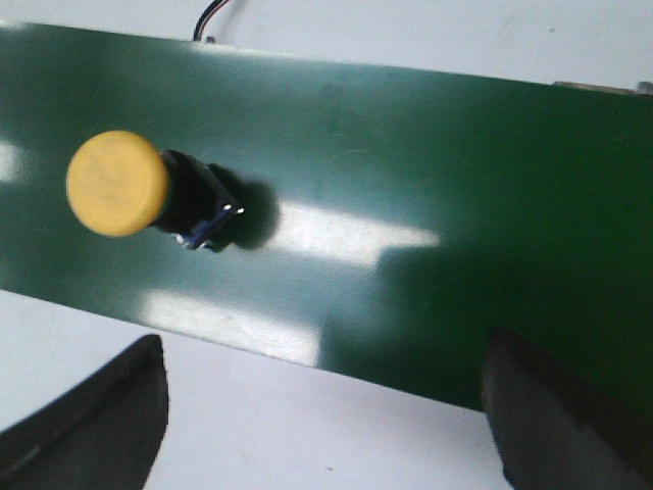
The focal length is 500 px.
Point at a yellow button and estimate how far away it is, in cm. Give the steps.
Position in the image: (116, 179)
Opposite edges: (91, 137), (141, 229)
Size in the image = sqrt((141 - 91)^2 + (229 - 137)^2) = 105 px
True size ≈ 2.7 cm
Distance from the camera = focal length * true size / size in the image = 500 * 2.7 / 105 = 12.9 cm
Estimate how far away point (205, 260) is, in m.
0.25
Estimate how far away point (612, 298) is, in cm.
21.5
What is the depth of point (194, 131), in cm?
25.2
